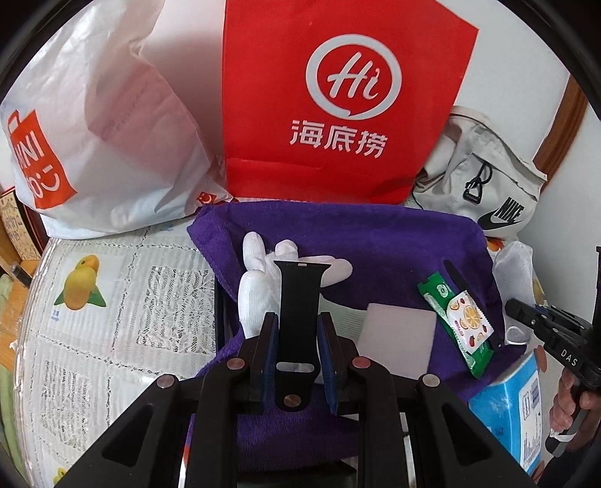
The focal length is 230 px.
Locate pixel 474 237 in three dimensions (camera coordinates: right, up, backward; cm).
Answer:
(24.7, 3.2, -25.1)

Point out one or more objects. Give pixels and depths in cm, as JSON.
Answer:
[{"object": "purple towel", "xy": [376, 233], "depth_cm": 24.3}, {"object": "black watch strap", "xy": [299, 300], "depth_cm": 12.4}]

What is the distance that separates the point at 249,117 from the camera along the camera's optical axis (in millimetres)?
178

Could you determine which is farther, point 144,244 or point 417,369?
point 144,244

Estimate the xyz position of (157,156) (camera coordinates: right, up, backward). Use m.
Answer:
(-0.117, 0.088, -0.154)

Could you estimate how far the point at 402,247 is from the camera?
24.7cm

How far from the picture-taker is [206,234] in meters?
0.176

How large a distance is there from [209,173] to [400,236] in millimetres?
231

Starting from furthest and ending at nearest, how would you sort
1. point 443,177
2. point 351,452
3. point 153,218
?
point 443,177, point 153,218, point 351,452

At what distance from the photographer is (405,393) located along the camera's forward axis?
0.064 meters

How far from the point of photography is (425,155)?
211 millimetres

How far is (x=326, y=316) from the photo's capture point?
11.3 centimetres

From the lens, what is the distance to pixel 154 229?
21.3 centimetres

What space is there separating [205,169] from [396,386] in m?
0.250

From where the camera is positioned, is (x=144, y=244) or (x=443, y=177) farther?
(x=443, y=177)

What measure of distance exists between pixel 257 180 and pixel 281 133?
0.063 meters

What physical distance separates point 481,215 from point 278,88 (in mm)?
324

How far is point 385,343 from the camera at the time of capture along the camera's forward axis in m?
0.132
